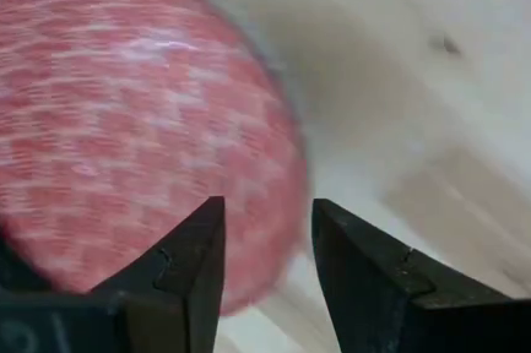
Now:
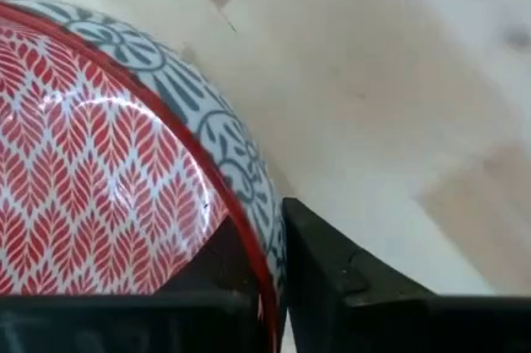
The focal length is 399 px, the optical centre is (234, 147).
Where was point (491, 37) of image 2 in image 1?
[422, 47]
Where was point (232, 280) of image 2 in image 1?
on the gripper
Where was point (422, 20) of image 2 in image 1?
[358, 38]
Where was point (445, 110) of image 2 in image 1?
[392, 118]
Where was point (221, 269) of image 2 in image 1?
on the gripper
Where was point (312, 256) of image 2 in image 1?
on the gripper
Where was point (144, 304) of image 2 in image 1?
on the gripper
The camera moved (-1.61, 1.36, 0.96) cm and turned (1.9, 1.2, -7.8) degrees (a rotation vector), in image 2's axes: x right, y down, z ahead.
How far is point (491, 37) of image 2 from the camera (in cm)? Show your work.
In image 1: (422, 47)
Lens distortion: small
Without the rotation = (422, 47) rotated by (-1.9, -1.2, 7.8) degrees = (421, 87)
Shift in x = 421 - 491 = -70 px
Pixels from centre = 421 - 234 = 187 px
Depth = (focal length · move right - pixels from centre · move ahead) / shift = (399 · (-1.61) - 187 · 0.96) / (-70) = (-642.39 - 179.52) / (-70) = -821.91 / (-70) = 11.7 cm
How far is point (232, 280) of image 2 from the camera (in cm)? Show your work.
In image 1: it moves with the camera, so can't triangulate
Depth by eye ≈ 6.4 cm
